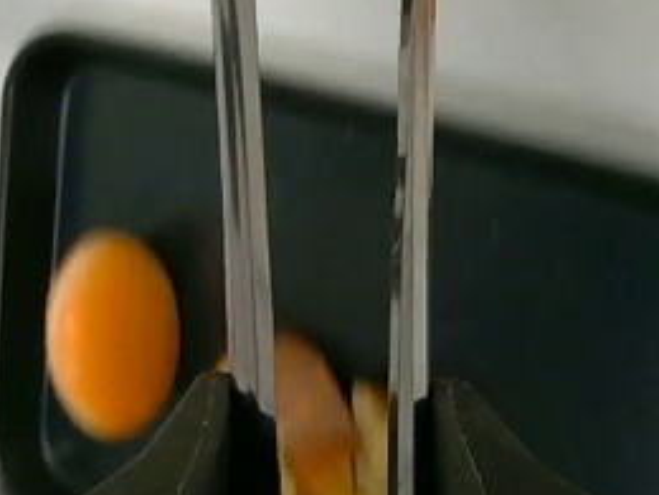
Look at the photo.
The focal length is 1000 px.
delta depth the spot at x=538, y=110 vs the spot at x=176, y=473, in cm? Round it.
24cm farther.
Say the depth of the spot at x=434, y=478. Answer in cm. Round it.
10cm.
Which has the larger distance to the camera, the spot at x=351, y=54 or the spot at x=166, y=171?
The spot at x=166, y=171 is farther.
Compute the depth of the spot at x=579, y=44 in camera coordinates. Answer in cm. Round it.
Estimated at 33cm.
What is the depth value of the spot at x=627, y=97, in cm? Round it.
32cm from the camera.
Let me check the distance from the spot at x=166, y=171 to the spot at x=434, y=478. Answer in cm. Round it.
That's roughly 34cm.
